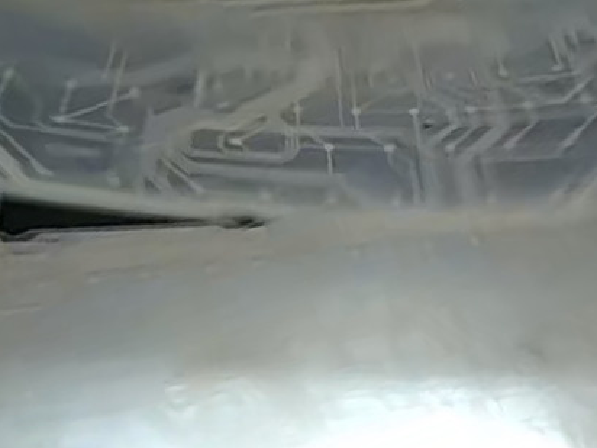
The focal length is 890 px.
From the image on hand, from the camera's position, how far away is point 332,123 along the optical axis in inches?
11.10

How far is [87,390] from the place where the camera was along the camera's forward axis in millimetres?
321

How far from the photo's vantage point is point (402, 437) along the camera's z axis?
310 mm

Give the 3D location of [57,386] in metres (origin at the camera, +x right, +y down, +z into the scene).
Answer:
(-0.084, 0.056, 0.322)

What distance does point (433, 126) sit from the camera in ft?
0.922

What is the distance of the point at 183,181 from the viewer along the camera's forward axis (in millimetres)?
255

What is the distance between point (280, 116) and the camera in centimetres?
28.3

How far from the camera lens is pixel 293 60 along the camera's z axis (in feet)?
1.015

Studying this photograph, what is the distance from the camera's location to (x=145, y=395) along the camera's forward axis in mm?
320

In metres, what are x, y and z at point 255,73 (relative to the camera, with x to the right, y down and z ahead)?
(-0.014, -0.052, 0.300)

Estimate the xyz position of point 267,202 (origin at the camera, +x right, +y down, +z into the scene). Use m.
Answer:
(-0.008, -0.007, 0.254)

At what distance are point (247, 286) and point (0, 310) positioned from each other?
0.090m

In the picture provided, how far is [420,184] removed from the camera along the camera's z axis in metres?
0.262

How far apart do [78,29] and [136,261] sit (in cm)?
9.0
